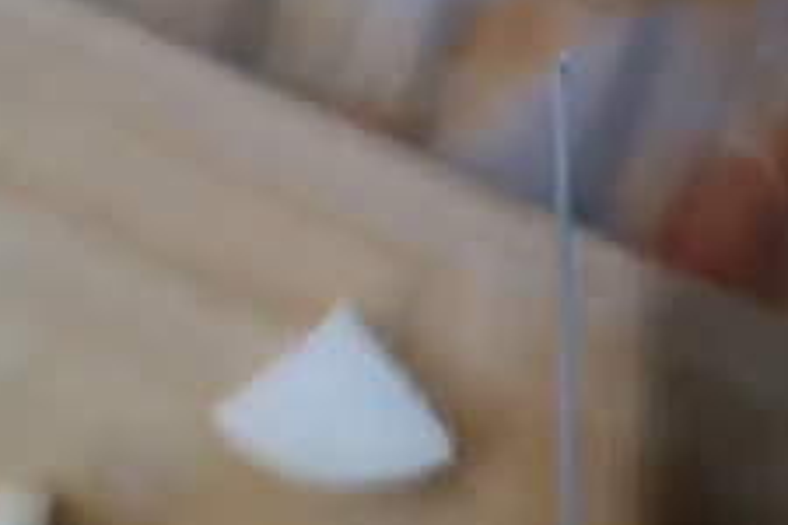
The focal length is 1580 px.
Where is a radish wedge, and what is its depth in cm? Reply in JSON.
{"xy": [327, 418], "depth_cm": 30.0}
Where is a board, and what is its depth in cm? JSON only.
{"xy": [15, 225], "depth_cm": 30.9}
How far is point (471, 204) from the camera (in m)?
0.31
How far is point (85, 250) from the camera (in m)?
0.31
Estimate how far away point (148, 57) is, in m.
0.31
